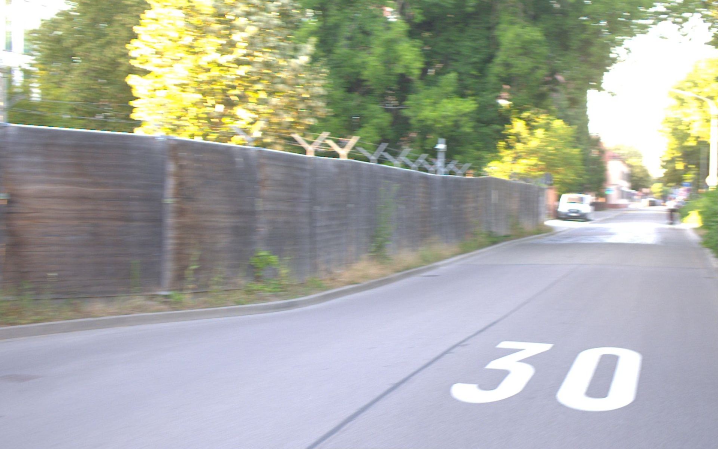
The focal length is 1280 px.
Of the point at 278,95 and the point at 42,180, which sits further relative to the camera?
the point at 278,95

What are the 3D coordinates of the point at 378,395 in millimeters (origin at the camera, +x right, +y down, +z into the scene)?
(150, 1290, 9736)

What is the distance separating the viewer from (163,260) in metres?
16.6

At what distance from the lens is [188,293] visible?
16954mm

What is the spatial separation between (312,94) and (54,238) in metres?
10.2

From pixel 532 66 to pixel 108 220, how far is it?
993 inches

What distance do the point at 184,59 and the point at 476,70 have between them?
53.0 ft

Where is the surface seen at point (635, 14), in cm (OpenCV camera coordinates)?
(858, -646, 3976)

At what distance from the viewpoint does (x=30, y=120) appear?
16474mm

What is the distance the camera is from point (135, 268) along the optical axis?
16.3 m

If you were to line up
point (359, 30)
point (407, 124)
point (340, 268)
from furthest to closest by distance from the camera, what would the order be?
point (407, 124)
point (359, 30)
point (340, 268)

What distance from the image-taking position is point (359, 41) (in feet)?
131

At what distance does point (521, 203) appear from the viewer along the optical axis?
48908 millimetres

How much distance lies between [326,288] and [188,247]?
4.17 meters

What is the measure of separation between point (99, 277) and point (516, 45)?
25290 millimetres

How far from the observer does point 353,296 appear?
68.9 feet

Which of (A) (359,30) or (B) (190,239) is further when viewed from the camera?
(A) (359,30)

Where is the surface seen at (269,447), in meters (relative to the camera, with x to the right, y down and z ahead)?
(-0.55, 1.35, 7.87)

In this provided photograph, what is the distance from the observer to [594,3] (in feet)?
134

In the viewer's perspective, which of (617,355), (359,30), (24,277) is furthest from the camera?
(359,30)

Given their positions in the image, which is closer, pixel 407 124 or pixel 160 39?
pixel 160 39

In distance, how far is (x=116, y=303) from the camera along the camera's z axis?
16.2 metres

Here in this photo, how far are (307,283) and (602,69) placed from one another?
22.8 m
